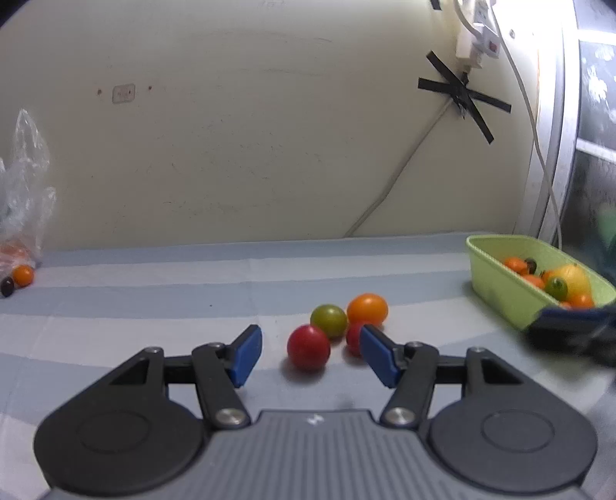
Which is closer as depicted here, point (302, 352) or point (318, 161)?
point (302, 352)

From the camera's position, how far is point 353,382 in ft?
0.583

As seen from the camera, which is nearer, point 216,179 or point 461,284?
point 461,284

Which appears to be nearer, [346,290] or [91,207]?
[346,290]

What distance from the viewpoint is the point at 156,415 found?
53mm

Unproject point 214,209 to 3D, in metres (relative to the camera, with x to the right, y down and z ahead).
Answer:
(-0.138, -0.075, 0.373)

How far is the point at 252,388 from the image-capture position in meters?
0.167

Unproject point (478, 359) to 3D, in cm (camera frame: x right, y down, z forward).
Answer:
(5.6, 3.3, 8.3)

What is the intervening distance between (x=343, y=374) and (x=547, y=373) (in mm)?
182

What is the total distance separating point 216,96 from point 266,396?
0.340 meters

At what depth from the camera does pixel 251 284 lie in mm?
285

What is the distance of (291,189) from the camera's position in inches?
15.38

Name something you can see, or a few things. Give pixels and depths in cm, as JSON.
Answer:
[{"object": "table", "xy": [154, 308], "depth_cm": 23.0}]

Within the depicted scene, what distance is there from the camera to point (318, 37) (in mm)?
296

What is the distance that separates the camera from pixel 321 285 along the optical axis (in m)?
0.294

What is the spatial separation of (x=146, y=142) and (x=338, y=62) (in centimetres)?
27.8

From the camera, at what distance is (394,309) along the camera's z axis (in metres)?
0.258

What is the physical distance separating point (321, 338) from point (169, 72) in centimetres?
35.9
